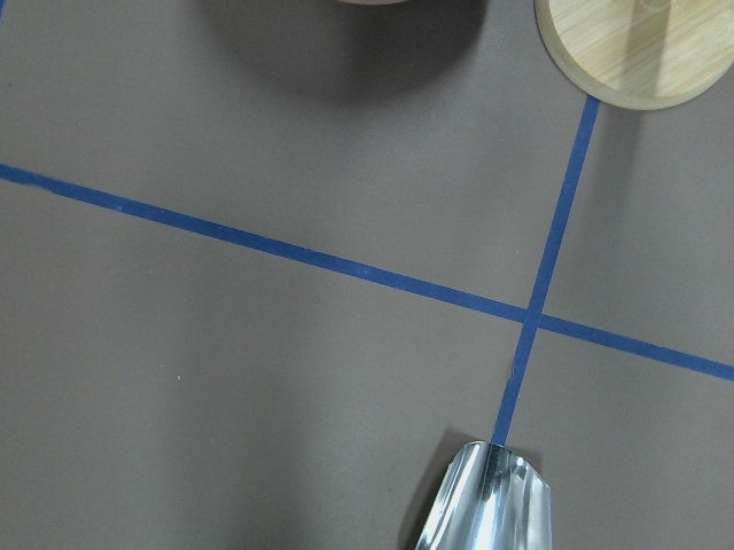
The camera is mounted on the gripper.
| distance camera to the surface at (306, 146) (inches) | 14.1 |
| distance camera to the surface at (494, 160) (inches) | 14.3 |
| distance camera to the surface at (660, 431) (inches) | 14.4 |
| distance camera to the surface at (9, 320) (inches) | 13.7 |
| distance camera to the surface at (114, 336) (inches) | 13.8 |
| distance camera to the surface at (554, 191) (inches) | 14.3 |
